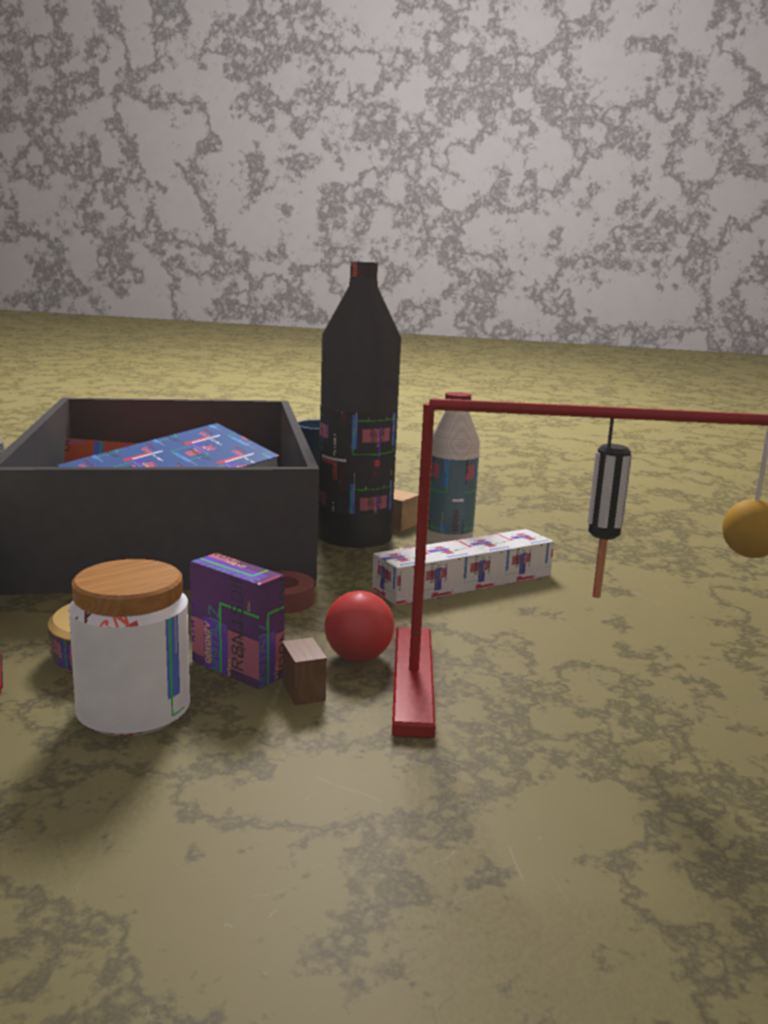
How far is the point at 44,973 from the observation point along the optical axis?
383 millimetres

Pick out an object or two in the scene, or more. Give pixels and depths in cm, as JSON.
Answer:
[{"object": "screwdriver", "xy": [608, 501], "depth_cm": 60.9}, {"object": "bottle", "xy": [453, 476], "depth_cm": 95.8}]

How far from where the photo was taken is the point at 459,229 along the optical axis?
3668 millimetres

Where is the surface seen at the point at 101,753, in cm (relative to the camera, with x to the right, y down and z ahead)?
(-18.3, 15.6, 55.2)

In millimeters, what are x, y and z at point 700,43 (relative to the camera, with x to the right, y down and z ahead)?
(1230, -1821, 3309)

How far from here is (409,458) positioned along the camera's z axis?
4.632 ft

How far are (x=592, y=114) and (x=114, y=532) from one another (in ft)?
10.832

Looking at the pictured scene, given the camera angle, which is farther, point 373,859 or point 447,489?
point 447,489

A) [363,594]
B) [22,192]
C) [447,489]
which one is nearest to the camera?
[363,594]

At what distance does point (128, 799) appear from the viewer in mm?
507

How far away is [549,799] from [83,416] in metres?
0.848

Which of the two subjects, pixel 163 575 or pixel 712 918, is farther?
pixel 163 575

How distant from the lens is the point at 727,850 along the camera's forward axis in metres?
0.485

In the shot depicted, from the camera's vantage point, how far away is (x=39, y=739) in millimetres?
564

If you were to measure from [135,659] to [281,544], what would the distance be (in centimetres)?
29.0

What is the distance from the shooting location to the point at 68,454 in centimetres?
99.9

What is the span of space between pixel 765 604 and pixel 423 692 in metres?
0.422

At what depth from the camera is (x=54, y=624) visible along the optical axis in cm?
65.5
